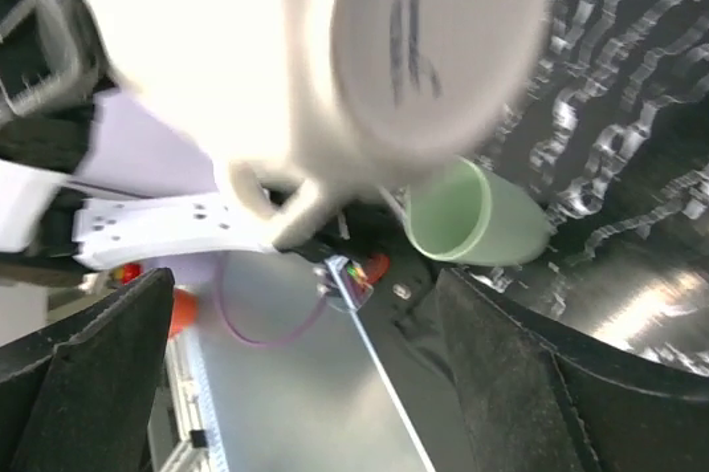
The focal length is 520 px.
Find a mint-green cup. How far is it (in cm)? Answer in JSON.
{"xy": [483, 218], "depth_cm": 36.1}
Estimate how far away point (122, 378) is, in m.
0.11
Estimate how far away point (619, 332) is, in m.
0.37
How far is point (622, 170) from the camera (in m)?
0.39
